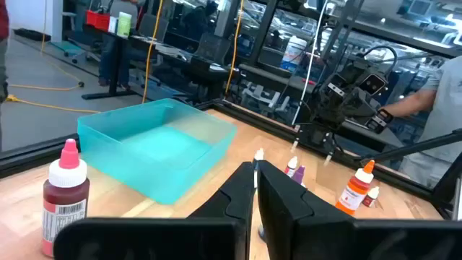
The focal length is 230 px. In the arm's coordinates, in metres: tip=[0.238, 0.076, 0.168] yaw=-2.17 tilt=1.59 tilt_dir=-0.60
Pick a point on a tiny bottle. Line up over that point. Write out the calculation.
Tiny bottle: pixel (66, 185)
Spot straight below the gripper: below the image
Gap right in the image ≈ -0.127 m
Gap up in the image ≈ 0.077 m
Image right, in the arm's axes = (cos(yaw), sin(yaw)) = (cos(-2.17), sin(-2.17)) = (-0.564, -0.826)
Image up, in the arm's axes = (-sin(yaw), cos(yaw)) = (0.826, -0.564)
Move = gap right × image right + gap up × image up = -0.127 × (-0.564, -0.826) + 0.077 × (0.826, -0.564) = (0.135, 0.061) m
Goal = tip + move = (0.238, 0.076) + (0.135, 0.061) = (0.373, 0.137) m
Distance to move = √(0.135² + 0.061²) = 0.148 m
Lined up already (within 0.02 m)? 0.148 ≥ 0.02, so no
